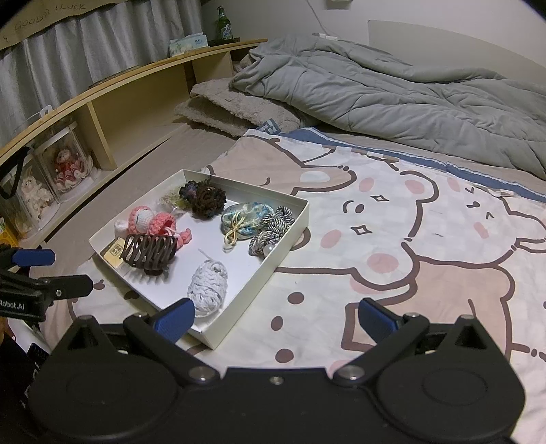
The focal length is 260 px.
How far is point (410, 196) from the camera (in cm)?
45.3
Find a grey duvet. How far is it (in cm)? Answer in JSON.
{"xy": [476, 114], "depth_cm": 55.7}
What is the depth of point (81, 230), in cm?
51.9
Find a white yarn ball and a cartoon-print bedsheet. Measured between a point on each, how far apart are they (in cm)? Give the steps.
White yarn ball: pixel (207, 289), depth ≈ 30.8 cm
Cartoon-print bedsheet: pixel (439, 245), depth ≈ 36.0 cm
Gap across the image ≈ 35.7 cm
Depth gap = 36.0 − 30.8 = 5.2 cm
Distance = √(gap across the image² + depth gap²) = √(35.7² + 5.2²) = 36.1 cm
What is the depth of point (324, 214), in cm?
45.3
